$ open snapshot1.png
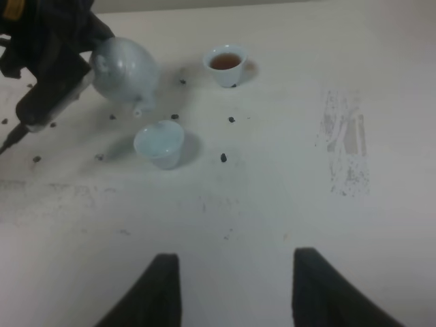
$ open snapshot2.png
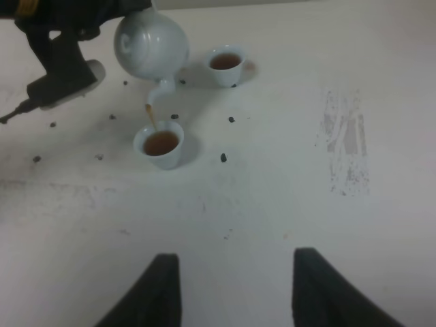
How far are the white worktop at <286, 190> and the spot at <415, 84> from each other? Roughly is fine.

232 mm.

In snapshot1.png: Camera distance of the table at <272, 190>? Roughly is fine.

447 mm.

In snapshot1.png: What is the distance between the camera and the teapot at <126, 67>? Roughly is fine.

407 mm.

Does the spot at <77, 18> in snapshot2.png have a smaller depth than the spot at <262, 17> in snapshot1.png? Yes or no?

Yes.

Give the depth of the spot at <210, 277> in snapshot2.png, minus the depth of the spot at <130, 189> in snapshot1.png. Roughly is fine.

-87 mm.

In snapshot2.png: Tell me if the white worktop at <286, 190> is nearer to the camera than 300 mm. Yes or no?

No.

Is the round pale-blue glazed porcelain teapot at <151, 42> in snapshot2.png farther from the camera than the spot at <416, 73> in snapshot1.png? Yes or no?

No.

